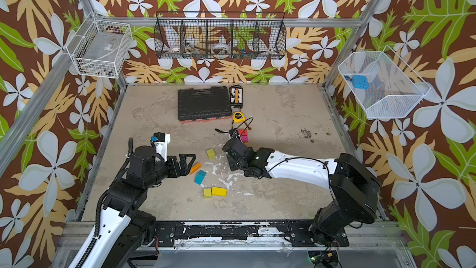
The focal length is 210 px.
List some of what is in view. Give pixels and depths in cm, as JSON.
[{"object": "lime cube block", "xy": [210, 153], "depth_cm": 93.6}, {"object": "yellow rectangular block", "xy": [221, 192], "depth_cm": 84.4}, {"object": "black base rail", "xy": [294, 233], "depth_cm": 75.6}, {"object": "small black bit holder", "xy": [236, 91], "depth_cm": 116.8}, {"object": "black tool case", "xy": [213, 104], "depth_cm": 109.2}, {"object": "teal block", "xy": [200, 176], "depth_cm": 87.1}]
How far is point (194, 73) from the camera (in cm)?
121.8
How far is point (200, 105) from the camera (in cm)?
107.6
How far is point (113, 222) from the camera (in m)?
0.482
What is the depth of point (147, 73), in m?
1.216
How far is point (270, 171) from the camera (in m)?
0.587
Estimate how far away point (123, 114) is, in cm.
109.9
